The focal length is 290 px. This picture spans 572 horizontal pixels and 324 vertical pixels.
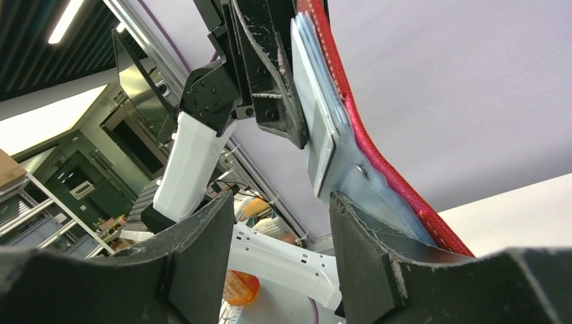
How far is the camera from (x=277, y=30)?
0.169 metres

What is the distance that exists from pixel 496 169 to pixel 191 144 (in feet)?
1.946

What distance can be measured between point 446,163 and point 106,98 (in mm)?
5049

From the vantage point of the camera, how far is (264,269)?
43.0cm

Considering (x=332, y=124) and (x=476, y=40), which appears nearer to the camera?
(x=332, y=124)

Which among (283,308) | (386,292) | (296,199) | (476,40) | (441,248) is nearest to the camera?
(386,292)

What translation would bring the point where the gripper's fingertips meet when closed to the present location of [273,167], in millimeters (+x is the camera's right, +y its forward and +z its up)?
(-27, 607, 6)

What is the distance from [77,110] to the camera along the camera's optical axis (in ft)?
13.551

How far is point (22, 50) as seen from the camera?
2.717 meters

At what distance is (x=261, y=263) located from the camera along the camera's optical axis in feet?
1.404

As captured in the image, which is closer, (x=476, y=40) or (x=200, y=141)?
(x=200, y=141)

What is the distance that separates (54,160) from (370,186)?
5341 millimetres

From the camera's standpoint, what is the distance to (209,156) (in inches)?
14.19

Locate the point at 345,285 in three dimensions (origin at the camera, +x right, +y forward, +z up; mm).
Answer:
(23, 112, -47)

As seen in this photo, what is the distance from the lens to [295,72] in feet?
0.454

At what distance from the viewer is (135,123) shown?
186.85 inches

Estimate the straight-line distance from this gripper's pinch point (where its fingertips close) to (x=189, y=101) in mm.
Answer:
207

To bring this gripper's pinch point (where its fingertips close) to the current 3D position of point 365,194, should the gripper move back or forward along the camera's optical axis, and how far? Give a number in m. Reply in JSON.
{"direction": "back", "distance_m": 0.038}

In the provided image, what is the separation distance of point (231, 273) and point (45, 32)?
10.706ft

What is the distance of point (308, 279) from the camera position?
415 mm

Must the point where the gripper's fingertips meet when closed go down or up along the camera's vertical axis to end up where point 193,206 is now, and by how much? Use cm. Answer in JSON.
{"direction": "down", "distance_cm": 4.6}

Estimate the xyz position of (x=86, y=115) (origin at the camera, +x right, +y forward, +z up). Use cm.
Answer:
(-304.2, 443.1, 72.4)

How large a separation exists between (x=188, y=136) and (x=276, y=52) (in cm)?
21.2

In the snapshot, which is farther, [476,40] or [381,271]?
[476,40]

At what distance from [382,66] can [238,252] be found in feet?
1.408

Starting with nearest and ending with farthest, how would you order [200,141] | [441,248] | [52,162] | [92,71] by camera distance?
[441,248]
[200,141]
[92,71]
[52,162]

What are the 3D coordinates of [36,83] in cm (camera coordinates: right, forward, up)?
(-279.9, 326.5, 89.9)
